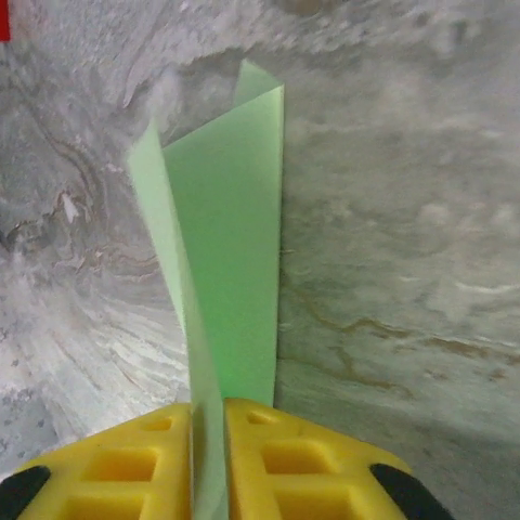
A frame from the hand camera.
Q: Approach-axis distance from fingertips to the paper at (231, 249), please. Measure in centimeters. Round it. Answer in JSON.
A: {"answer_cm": 4}
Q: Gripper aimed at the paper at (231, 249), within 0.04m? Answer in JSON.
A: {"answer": true}
